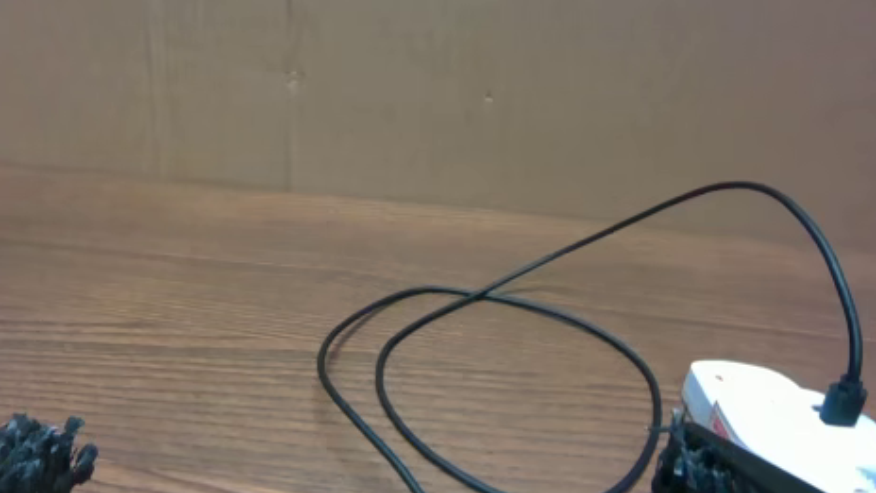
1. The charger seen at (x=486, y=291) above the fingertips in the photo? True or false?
True.
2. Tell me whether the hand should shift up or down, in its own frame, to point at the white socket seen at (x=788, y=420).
You'd move down.
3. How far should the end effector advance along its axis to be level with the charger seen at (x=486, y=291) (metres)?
Approx. 0.34 metres.
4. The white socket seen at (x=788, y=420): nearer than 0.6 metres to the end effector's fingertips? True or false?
True
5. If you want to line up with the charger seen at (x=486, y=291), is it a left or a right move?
Right, no doubt.
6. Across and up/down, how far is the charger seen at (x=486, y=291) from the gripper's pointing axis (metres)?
You'd move 0.09 metres to the right and 0.17 metres down.
